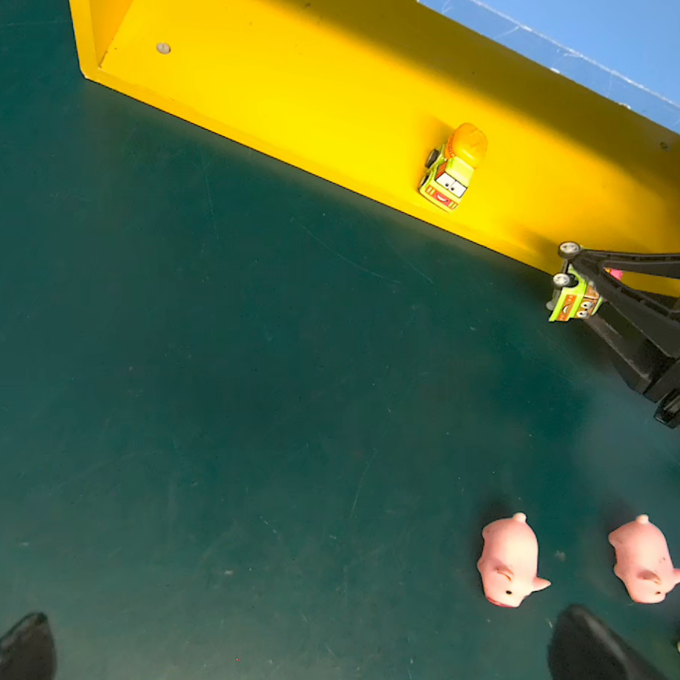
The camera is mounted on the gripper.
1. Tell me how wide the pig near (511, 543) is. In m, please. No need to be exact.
In reality, the pig near (511, 543) is 0.03 m wide.
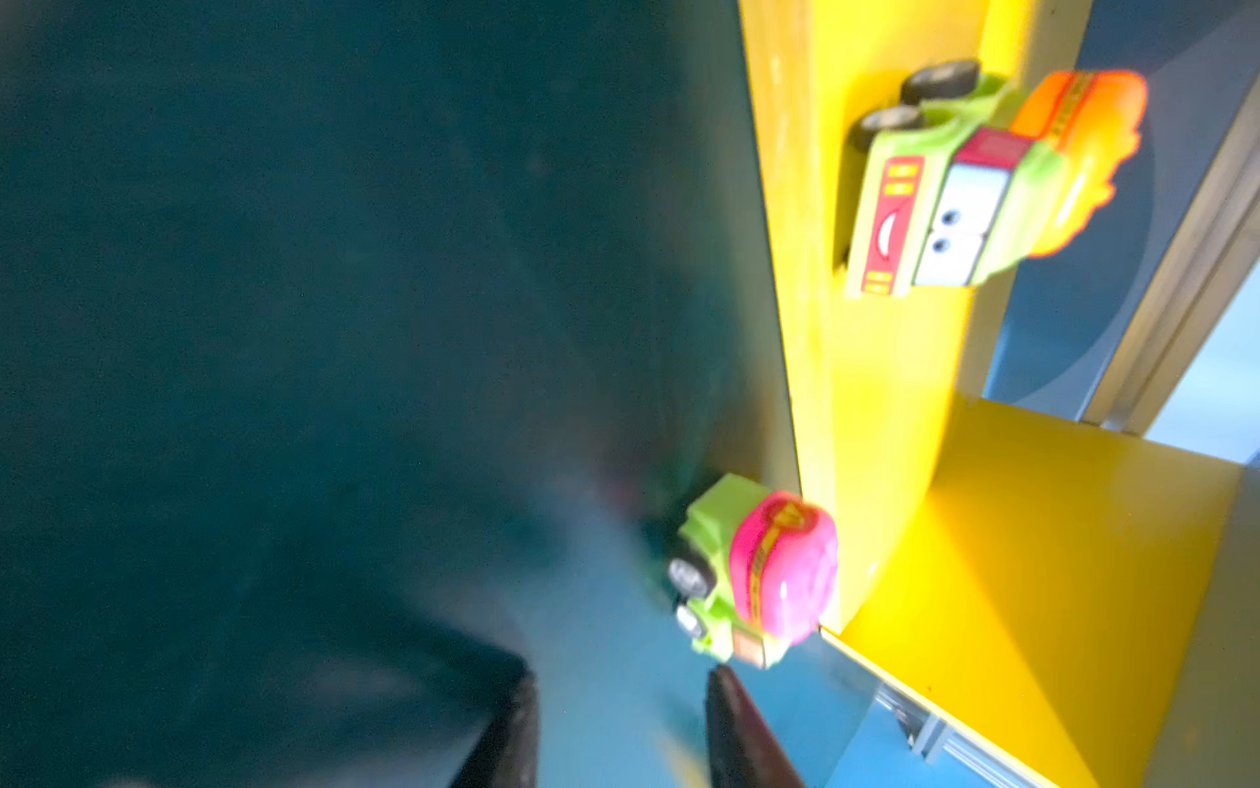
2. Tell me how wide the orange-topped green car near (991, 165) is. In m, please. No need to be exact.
In reality, the orange-topped green car near (991, 165) is 0.04 m wide.
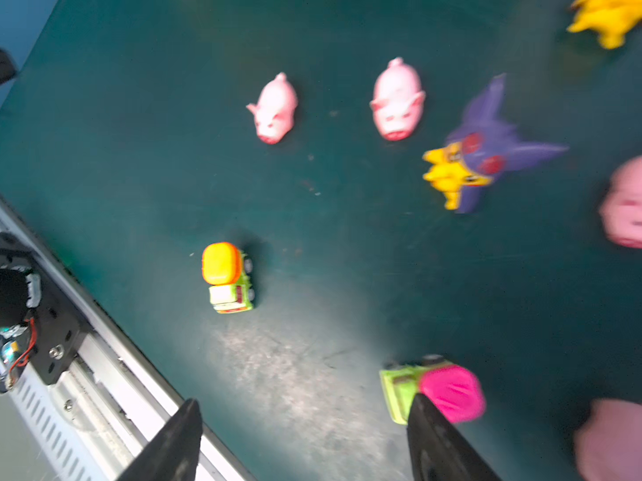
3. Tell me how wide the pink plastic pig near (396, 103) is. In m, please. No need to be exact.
In reality, the pink plastic pig near (396, 103) is 0.04 m wide.
